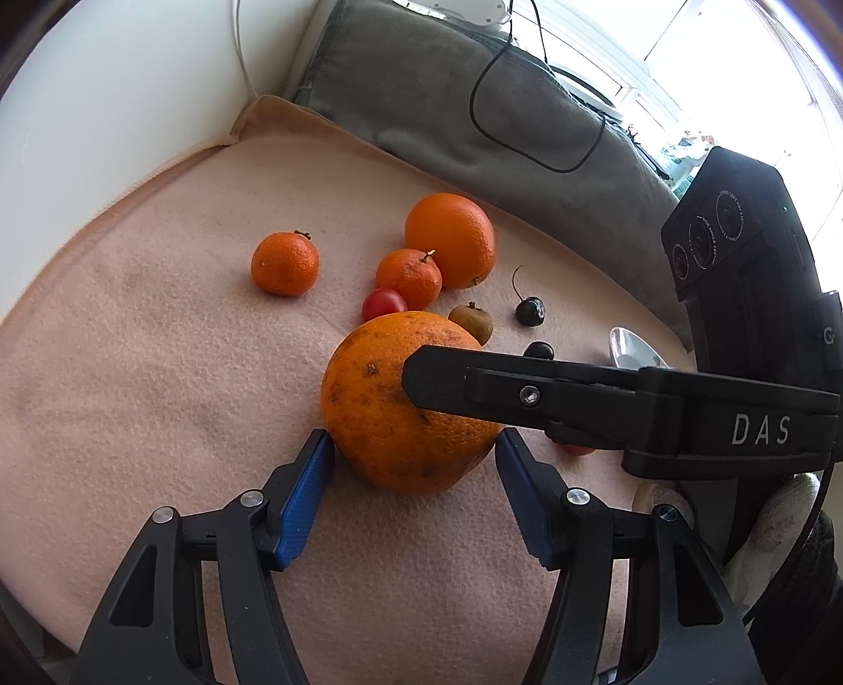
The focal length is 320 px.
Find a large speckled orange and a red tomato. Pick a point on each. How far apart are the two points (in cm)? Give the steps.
Large speckled orange: at (405, 448), depth ≈ 9.9 cm
Red tomato: at (382, 301), depth ≈ 17.2 cm
Difference across the image ≈ 5.9 cm
Depth difference = 17.2 − 9.9 = 7.3 cm
Distance = √(difference across the image² + depth difference²) = √(5.9² + 7.3²) = 9.4 cm
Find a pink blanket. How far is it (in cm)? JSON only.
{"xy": [153, 379], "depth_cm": 10.4}
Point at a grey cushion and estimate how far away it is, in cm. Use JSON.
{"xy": [390, 72], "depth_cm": 25.8}
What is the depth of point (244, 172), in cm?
21.7
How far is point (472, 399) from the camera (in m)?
0.082
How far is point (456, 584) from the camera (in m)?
0.109
